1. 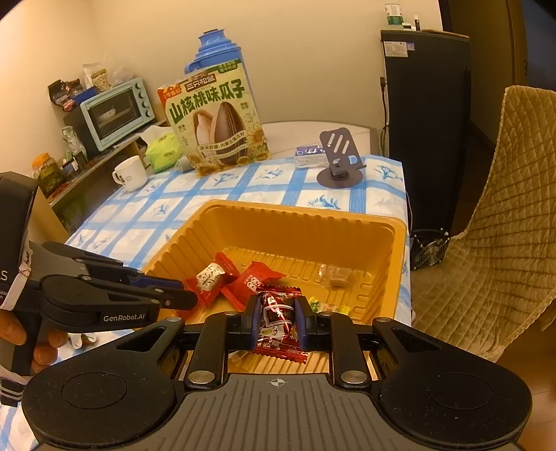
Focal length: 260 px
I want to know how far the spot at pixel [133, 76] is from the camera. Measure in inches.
45.5 inches
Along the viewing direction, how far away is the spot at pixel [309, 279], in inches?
12.3 inches
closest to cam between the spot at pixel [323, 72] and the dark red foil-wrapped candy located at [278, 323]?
the dark red foil-wrapped candy located at [278, 323]
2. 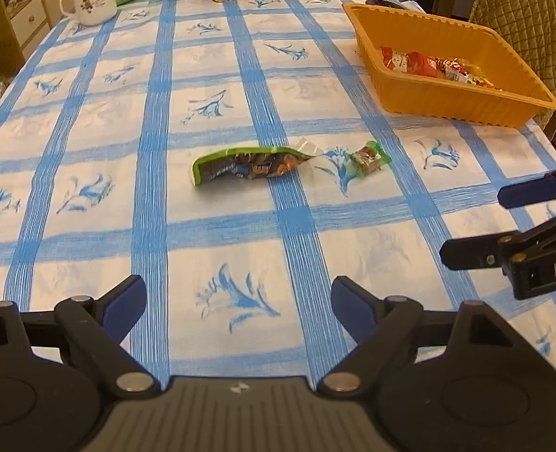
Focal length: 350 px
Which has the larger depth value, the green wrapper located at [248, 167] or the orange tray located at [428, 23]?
the orange tray
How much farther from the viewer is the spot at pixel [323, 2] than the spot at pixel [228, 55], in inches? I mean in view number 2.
5.7 inches
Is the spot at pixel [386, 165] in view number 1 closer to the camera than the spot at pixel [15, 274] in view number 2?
no
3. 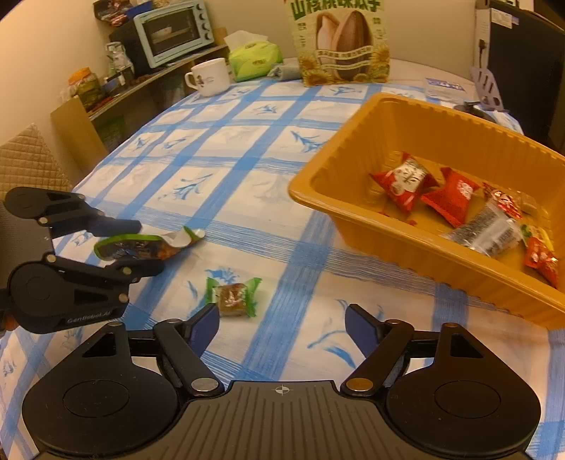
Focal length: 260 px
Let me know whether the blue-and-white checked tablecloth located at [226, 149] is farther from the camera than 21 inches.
no
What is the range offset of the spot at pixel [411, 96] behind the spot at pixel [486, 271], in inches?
11.4 inches
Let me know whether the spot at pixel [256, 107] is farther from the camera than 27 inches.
no
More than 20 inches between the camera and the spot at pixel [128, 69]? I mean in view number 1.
yes
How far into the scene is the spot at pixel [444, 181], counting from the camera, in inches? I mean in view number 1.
31.0 inches
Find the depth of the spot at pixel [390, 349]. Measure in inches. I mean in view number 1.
2.7 inches
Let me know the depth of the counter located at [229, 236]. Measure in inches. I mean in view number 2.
10.9 inches
